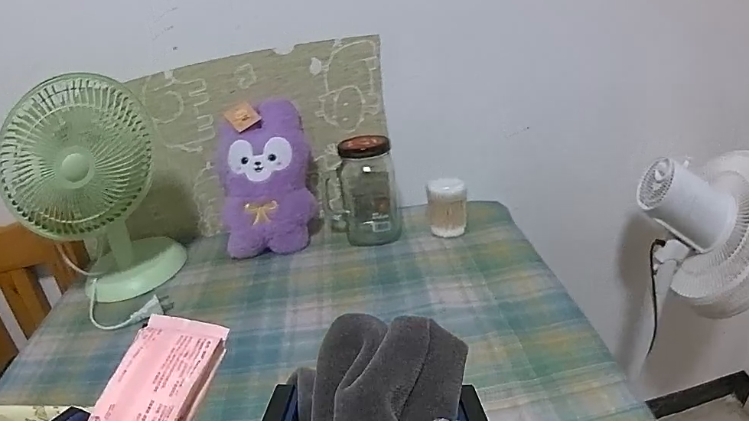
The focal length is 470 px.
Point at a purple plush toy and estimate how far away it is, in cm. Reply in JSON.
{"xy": [264, 161], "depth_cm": 61.1}
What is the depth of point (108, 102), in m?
0.46
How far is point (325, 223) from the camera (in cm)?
72.4
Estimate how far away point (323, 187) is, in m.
0.72
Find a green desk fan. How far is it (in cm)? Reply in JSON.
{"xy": [73, 148], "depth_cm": 45.2}
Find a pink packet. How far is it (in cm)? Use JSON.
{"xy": [157, 383], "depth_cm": 14.2}
